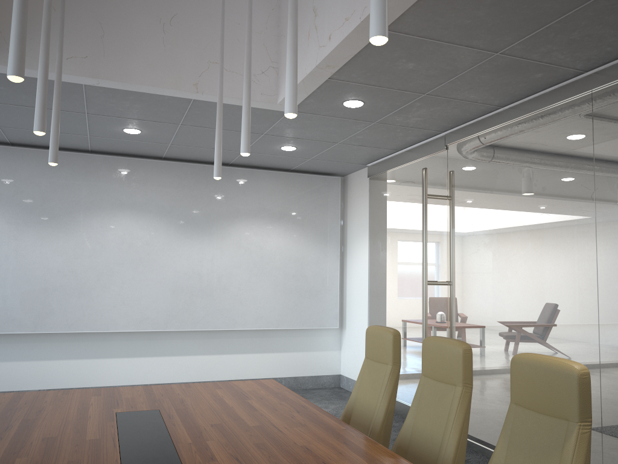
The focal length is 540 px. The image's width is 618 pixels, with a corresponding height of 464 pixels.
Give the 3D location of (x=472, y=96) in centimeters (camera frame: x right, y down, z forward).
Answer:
(155, -128, 509)

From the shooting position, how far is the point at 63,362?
7.37m

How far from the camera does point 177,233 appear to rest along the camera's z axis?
7.85 meters

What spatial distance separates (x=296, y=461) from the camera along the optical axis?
2513mm

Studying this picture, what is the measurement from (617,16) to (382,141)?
3.46 meters

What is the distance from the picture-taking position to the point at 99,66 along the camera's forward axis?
4779 mm

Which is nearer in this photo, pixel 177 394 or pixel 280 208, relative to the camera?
pixel 177 394

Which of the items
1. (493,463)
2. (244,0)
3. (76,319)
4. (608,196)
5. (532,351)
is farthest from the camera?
(76,319)

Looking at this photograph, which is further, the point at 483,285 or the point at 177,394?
the point at 483,285

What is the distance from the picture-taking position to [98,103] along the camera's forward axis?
216 inches

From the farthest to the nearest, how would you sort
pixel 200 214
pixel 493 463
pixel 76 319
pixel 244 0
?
pixel 200 214 > pixel 76 319 > pixel 244 0 > pixel 493 463

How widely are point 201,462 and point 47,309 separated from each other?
557 cm

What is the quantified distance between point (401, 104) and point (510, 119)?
1.08 m

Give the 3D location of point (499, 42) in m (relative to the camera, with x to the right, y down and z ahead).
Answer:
(1.40, -1.39, 3.93)

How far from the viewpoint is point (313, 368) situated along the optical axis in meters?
8.67

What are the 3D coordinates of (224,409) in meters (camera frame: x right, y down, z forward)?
(-0.55, 1.15, 3.47)

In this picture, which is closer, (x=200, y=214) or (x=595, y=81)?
(x=595, y=81)

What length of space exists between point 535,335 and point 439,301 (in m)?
1.52

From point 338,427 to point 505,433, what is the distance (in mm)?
933

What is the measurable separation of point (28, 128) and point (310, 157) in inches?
144

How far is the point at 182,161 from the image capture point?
26.6 feet

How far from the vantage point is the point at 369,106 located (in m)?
5.43

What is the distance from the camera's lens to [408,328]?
690 cm
